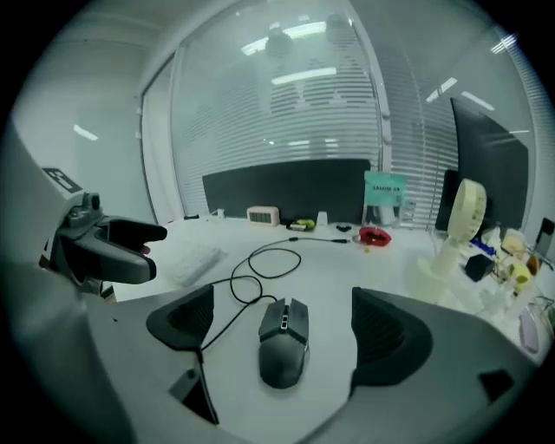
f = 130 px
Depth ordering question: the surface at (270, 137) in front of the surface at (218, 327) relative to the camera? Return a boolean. False
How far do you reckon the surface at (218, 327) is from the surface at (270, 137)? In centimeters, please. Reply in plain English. From the surface at (218, 327) to the surface at (270, 137) it is 64.7 centimetres.
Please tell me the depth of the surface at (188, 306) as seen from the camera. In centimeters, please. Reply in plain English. The estimated depth of the surface at (188, 306) from the camera is 4.9 centimetres.
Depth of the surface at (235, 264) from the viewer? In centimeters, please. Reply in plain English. The camera sees the surface at (235, 264) at a depth of 33.1 centimetres.
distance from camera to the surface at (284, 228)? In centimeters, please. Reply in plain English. The depth of the surface at (284, 228) is 50.7 centimetres.
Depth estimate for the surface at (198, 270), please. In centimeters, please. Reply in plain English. The z-distance from the camera to the surface at (198, 270) is 28.3 centimetres.
